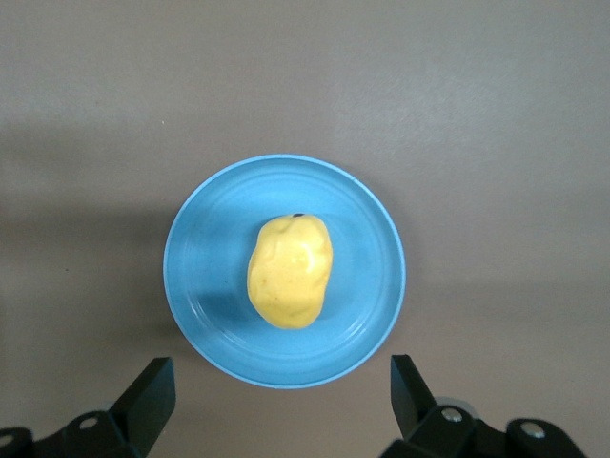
At what distance from the camera does the spot at pixel column 202, row 223 appear?
The camera sees the spot at pixel column 202, row 223 at a depth of 30.6 centimeters.
Could you figure out which of the spot at pixel column 393, row 84 and the spot at pixel column 187, row 431 is farther away?
Between the spot at pixel column 187, row 431 and the spot at pixel column 393, row 84, the one that lies farther from the camera is the spot at pixel column 187, row 431.
Is the spot at pixel column 208, row 146 in excess of 10 centimeters from the lens?
yes
Tell me how far into the scene the spot at pixel column 201, row 391 sits, measured from the camera.
The picture puts the spot at pixel column 201, row 391 at a depth of 34.4 centimeters.
